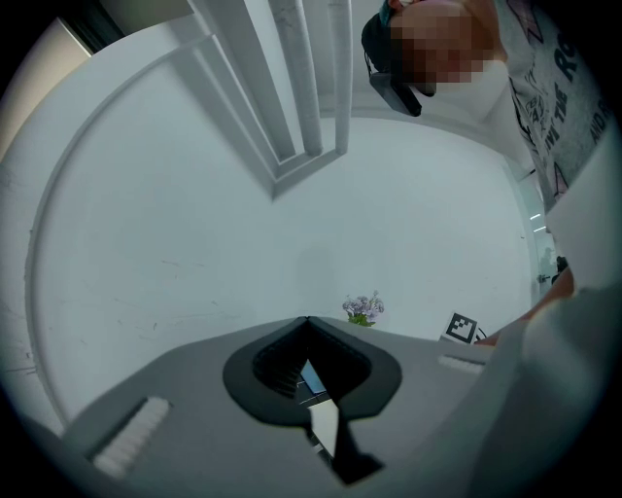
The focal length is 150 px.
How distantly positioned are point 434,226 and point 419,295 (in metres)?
0.462

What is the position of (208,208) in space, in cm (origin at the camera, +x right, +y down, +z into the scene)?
(-37.0, -14.1, 46.2)

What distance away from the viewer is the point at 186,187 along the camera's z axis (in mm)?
356

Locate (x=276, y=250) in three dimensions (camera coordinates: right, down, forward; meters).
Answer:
(-0.216, 0.019, 0.924)

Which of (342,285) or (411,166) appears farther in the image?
(411,166)

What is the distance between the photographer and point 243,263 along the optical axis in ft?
2.296

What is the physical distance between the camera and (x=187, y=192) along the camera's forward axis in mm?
363

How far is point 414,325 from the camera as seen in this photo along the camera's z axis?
2.278ft

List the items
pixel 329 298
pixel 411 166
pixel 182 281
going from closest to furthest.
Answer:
pixel 182 281 < pixel 329 298 < pixel 411 166

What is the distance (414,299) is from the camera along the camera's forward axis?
728 millimetres

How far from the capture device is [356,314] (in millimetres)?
578

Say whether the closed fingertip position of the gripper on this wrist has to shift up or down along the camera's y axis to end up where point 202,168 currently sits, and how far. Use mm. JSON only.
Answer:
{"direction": "up", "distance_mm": 328}

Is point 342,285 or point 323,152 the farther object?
point 323,152

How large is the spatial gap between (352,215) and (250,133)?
76.6 cm

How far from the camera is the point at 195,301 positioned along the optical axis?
40.8cm

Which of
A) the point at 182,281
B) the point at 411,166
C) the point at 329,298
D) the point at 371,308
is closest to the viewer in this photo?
the point at 182,281

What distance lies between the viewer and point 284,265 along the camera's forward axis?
35.27 inches

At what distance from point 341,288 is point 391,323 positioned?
1.180 feet

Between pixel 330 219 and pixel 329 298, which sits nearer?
pixel 329 298

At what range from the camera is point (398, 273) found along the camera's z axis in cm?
77.5

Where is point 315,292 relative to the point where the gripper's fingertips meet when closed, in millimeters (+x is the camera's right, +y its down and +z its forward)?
(22, 209, 723)

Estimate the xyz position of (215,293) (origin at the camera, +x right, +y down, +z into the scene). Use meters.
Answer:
(-0.373, 0.181, 0.505)

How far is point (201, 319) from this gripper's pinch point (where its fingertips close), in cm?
54.4

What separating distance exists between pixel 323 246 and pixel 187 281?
27.44 inches

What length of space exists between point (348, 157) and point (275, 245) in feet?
2.802

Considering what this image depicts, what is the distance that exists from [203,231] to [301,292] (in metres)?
0.604

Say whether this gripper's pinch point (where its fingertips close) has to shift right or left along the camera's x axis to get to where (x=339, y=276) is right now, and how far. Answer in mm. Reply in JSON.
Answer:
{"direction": "right", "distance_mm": 162}
